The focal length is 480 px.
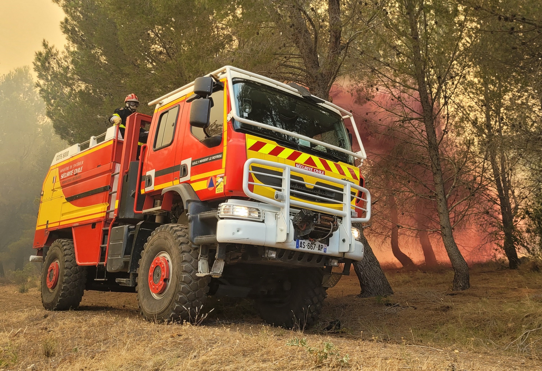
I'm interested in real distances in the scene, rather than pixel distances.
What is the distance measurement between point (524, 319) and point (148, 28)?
992 centimetres

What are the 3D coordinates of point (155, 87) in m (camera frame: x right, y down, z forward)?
(-2.72, -2.32, 11.27)

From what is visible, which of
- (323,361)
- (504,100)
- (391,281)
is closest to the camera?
(323,361)

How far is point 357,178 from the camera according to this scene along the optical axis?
6.42 metres

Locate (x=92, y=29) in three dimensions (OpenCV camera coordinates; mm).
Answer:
(-5587, -4873, 14992)

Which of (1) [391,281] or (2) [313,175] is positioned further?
(1) [391,281]

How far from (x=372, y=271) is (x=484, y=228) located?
6000 millimetres

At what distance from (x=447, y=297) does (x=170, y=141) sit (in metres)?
5.80

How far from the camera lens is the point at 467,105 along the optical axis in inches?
430

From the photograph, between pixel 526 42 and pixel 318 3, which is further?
pixel 318 3

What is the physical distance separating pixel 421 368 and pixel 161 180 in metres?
4.09

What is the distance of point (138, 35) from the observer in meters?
11.7

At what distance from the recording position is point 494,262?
47.7 ft

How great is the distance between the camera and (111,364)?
3.50 m

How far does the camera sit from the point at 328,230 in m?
5.48

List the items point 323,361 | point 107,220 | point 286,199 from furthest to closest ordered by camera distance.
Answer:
point 107,220 → point 286,199 → point 323,361

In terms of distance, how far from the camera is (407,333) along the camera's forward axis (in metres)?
6.71

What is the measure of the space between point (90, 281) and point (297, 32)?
20.7 ft

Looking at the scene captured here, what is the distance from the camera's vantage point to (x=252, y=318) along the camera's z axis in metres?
7.94

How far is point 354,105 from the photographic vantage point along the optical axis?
12016mm

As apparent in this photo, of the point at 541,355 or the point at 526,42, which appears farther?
the point at 526,42

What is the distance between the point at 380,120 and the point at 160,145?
6.31 meters

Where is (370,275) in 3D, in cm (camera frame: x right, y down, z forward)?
(201, 181, 963)
